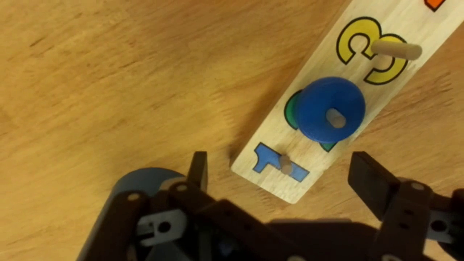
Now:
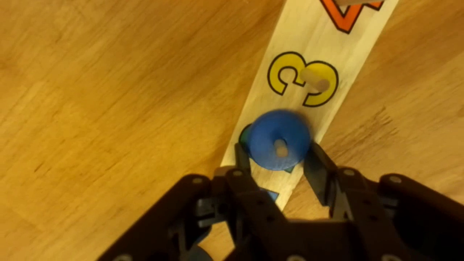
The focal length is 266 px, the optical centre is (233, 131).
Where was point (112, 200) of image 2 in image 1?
[117, 108]
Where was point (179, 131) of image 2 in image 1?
[224, 40]
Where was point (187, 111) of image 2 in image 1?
[241, 18]
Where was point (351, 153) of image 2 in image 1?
[397, 116]
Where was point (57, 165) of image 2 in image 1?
[62, 44]
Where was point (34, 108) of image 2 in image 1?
out of view
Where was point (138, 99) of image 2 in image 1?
out of view
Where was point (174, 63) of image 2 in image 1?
out of view
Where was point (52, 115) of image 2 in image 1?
out of view
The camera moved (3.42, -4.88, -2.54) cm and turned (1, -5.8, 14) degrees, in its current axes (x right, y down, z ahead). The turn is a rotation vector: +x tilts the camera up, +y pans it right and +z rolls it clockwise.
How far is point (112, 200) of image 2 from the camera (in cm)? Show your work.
Match in image 1: (117, 108)
Lens distortion: small
Without the rotation = (117, 108) rotated by (-1, 5.8, -14) degrees = (146, 138)
Disparity in y = 138 - 200 = -62 px
Pixels from centre = 138 - 131 = 7 px
Depth = (focal length × move down - pixels from centre × move ahead) / disparity = (266 × (-4.88) - 7 × (-2.54)) / (-62) = (-1298.08 - (-17.78)) / (-62) = -1280.3 / (-62) = 20.6 cm
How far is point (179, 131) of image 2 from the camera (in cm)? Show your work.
Match in image 1: (224, 40)
Lens distortion: small
Without the rotation = (224, 40) rotated by (-1, 5.8, -14) degrees = (230, 47)
Disparity in y = 47 - 131 = -84 px
Pixels from centre = 47 - 131 = -84 px
Depth = (focal length × move down - pixels from centre × move ahead) / disparity = (266 × (-4.88) - (-84) × (-2.54)) / (-84) = (-1298.08 - 213.36) / (-84) = -1511.44 / (-84) = 18.0 cm
